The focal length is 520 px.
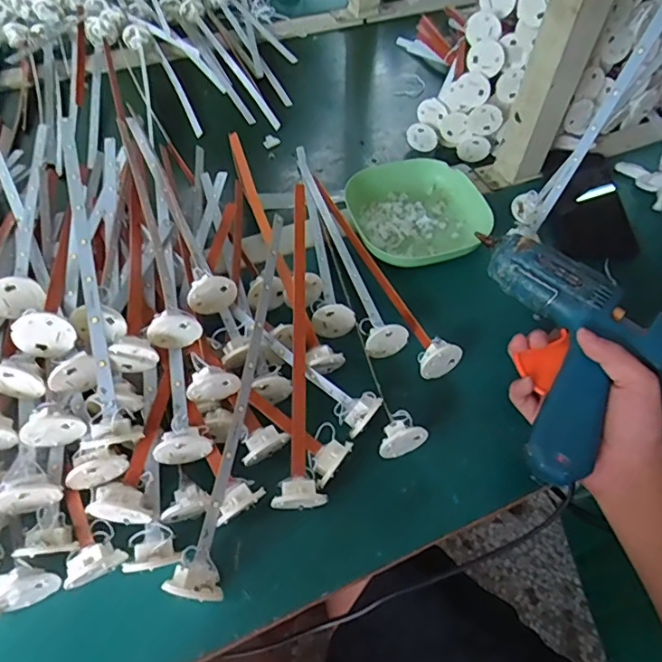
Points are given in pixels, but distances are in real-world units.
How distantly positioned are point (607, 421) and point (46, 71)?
0.816 metres

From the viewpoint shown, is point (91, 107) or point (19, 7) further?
point (19, 7)

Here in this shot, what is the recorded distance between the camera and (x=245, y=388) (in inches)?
15.37

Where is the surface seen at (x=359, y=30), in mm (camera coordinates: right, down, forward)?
(49, -514, 874)

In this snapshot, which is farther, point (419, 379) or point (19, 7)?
point (19, 7)

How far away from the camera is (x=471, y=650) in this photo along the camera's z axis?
452mm

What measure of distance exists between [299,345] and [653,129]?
58.8 centimetres

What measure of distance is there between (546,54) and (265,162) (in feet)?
1.086

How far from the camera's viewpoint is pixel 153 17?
2.629 feet

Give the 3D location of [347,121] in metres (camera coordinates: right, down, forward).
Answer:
(0.023, -0.284, 0.697)

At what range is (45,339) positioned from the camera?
372 millimetres

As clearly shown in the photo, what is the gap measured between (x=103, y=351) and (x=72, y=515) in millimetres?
112

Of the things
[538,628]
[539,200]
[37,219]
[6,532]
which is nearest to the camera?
[6,532]

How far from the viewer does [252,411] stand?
1.325 feet

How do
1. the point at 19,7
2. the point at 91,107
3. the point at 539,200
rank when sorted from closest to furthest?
the point at 539,200 → the point at 91,107 → the point at 19,7

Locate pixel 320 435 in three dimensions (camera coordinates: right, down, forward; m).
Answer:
(-0.008, 0.080, 0.399)

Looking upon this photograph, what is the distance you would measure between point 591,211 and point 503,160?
0.881 ft

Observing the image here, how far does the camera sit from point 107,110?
26.75 inches

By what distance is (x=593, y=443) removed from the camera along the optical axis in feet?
1.238

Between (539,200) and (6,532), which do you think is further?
(539,200)

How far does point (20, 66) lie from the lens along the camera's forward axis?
0.735 meters

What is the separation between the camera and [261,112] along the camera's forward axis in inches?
27.48

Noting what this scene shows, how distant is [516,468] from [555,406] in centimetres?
6.5
